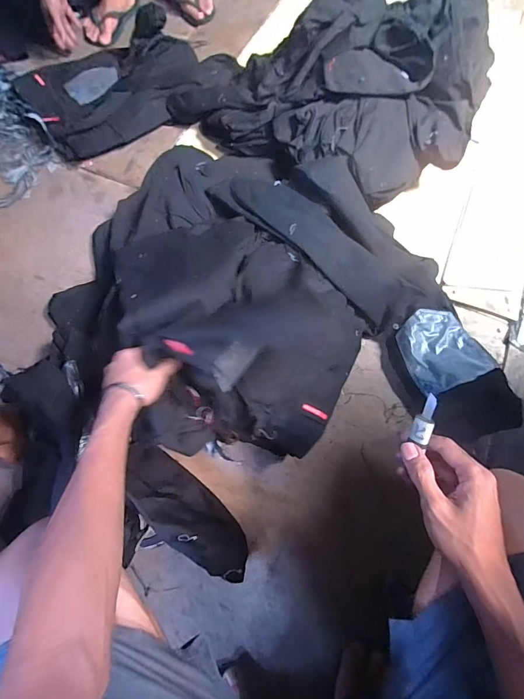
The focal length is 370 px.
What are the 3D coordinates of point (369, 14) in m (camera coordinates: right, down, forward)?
(0.249, -0.773, 0.866)

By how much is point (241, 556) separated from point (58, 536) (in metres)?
0.358

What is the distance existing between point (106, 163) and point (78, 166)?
0.245 feet

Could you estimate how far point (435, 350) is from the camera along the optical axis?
758 millimetres

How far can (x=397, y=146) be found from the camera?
858 millimetres

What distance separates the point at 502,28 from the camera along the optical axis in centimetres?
124.1

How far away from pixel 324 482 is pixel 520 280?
0.639 metres

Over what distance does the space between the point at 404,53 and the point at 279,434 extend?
0.930m

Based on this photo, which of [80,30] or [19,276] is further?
[80,30]

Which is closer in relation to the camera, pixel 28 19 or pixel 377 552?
pixel 377 552

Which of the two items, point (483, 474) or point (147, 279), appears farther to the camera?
point (147, 279)

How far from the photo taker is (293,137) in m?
0.900

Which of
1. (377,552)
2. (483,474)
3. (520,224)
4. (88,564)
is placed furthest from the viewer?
(520,224)

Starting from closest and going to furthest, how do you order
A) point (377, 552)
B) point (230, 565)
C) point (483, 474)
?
point (483, 474)
point (230, 565)
point (377, 552)

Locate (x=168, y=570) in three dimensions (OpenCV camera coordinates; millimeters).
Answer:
(-165, 391, 662)

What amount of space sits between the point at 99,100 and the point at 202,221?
0.532 m

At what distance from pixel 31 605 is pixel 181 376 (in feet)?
1.099

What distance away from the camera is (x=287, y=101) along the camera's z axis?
2.995 feet

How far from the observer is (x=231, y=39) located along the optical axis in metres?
1.178

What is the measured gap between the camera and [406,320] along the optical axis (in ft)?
2.572

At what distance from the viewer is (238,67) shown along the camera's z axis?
1.107 metres

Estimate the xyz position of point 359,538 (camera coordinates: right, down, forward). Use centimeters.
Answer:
(17.4, 33.7, 66.9)

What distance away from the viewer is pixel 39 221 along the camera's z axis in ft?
3.005
